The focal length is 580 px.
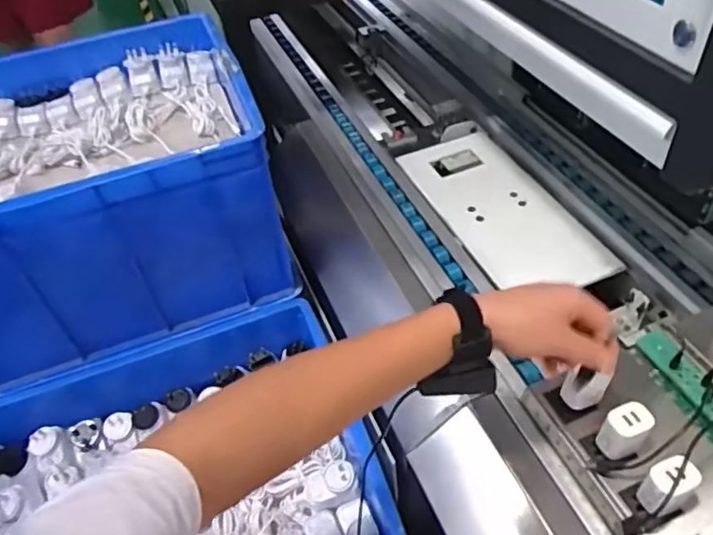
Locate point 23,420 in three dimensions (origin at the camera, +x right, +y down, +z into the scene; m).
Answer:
(-0.461, 0.211, 0.815)

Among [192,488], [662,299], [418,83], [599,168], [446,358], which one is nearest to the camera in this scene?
[192,488]

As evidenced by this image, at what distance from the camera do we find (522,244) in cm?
88.5

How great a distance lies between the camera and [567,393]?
608 mm

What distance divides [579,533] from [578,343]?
0.634 ft

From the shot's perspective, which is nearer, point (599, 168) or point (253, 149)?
point (253, 149)

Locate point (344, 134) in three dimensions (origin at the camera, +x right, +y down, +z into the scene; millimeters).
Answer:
(-23, -242, 1064)

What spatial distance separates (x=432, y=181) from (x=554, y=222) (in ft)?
0.687

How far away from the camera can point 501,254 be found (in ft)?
2.861

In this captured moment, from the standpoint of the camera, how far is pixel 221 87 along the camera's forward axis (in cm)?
89.8

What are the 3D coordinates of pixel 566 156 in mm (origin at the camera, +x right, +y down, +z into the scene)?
(355, -189, 984)

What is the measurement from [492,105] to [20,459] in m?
0.974

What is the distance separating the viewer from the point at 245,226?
0.822 metres

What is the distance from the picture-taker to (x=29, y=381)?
805 mm

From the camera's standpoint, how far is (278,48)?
51.28 inches

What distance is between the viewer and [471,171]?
100.1cm

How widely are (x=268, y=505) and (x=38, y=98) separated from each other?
674 mm

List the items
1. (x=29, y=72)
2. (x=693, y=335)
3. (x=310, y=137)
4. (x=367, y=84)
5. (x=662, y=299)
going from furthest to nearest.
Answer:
(x=367, y=84) → (x=310, y=137) → (x=29, y=72) → (x=662, y=299) → (x=693, y=335)

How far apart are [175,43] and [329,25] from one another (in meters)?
0.985

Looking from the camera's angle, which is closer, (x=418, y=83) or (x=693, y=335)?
(x=693, y=335)

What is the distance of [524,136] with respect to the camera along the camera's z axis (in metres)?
1.037

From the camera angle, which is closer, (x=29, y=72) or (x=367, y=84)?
(x=29, y=72)

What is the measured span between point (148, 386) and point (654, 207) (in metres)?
0.811
